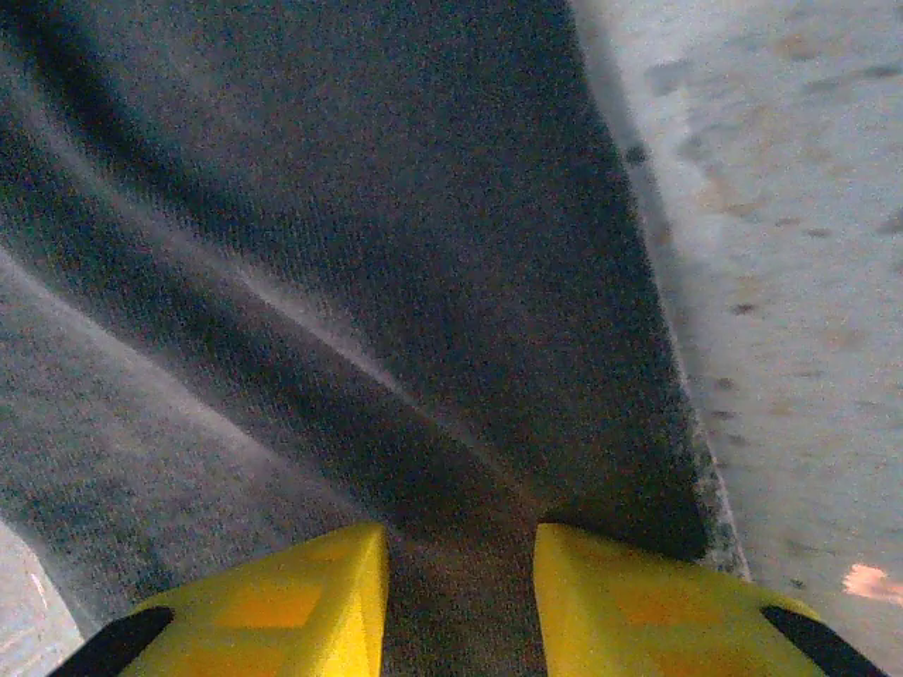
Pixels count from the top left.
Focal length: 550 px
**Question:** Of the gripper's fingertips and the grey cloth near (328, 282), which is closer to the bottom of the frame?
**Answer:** the gripper's fingertips

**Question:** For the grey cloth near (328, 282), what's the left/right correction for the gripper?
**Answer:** 2.1 cm to the left

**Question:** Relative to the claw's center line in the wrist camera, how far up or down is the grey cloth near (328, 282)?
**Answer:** 4.2 cm up

